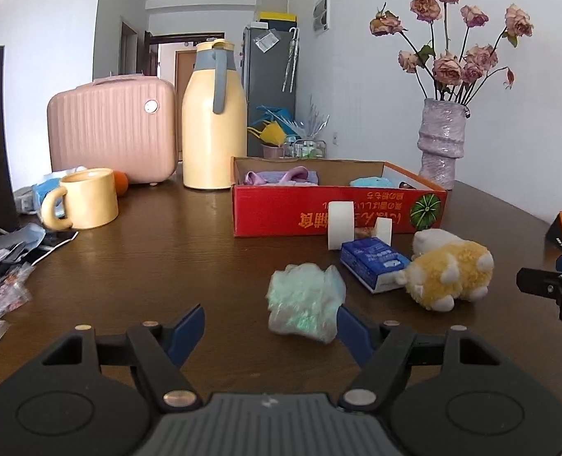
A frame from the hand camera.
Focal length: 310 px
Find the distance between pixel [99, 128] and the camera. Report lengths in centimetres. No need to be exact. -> 55 centimetres
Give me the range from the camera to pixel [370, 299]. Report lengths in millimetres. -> 289 millimetres
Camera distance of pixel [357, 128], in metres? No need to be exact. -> 1.77 metres
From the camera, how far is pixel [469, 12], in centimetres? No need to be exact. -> 46 centimetres
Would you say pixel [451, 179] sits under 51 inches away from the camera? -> Yes
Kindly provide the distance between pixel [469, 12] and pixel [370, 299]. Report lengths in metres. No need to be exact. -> 0.67 metres
